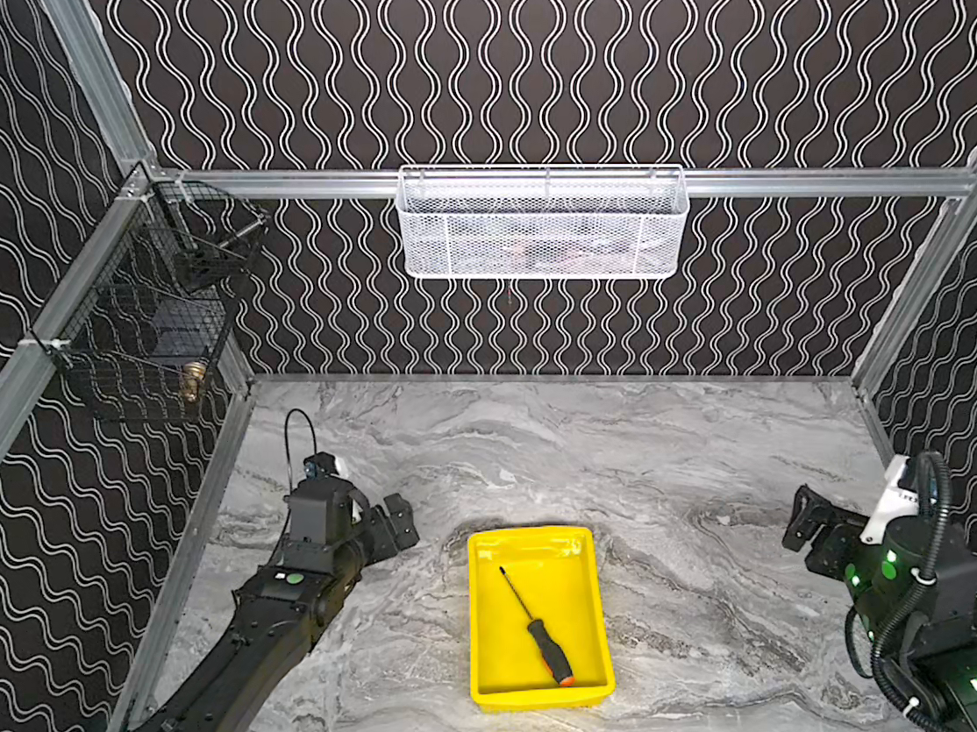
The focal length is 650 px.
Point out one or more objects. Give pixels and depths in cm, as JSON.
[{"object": "black orange screwdriver", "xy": [552, 657], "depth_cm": 87.6}, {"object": "yellow plastic bin", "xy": [555, 573], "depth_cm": 96.5}, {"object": "aluminium corner frame post", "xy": [925, 281], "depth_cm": 106.7}]
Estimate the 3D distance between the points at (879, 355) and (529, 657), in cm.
83.8
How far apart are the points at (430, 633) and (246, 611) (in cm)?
38.1
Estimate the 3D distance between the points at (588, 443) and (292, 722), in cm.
62.3
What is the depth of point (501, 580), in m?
0.96
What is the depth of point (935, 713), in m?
0.49
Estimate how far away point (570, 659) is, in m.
0.88
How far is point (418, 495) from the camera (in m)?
1.07
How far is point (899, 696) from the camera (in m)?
0.52
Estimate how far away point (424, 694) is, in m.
0.87
